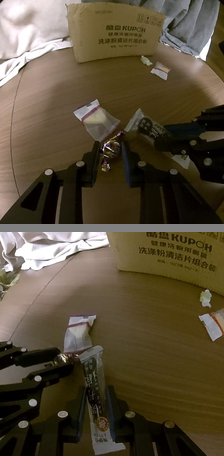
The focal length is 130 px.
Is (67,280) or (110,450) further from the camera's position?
(67,280)

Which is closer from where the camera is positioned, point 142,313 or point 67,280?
point 142,313

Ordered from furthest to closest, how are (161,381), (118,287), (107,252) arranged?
1. (107,252)
2. (118,287)
3. (161,381)

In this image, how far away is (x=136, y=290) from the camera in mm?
204

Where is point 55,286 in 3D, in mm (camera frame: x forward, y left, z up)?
(259, 124, 135)

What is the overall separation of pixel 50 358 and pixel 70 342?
0.034 m

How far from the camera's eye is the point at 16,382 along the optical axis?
16.3 cm

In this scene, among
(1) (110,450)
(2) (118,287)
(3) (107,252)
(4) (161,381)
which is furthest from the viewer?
(3) (107,252)

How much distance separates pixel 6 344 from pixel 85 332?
104 millimetres

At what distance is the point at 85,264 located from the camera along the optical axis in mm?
282

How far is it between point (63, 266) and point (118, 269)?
17.9cm

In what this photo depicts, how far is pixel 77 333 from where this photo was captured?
169mm

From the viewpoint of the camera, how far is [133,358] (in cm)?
15.1

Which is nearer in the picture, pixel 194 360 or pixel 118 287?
pixel 194 360

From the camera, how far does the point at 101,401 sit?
0.347 ft

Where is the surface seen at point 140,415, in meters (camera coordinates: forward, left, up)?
(0.074, -0.019, -0.045)

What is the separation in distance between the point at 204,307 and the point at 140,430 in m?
0.202

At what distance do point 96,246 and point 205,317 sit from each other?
0.351m

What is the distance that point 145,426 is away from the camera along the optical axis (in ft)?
0.209

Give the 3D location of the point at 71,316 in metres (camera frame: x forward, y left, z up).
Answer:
(0.201, 0.065, 0.044)

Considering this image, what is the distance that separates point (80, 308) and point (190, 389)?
0.637 ft

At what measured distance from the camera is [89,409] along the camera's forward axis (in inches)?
4.15

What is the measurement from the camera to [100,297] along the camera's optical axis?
0.683ft
